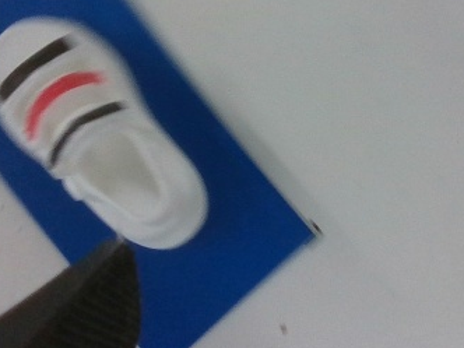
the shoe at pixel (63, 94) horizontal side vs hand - Left.
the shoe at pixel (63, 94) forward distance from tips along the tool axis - 15.8 cm.
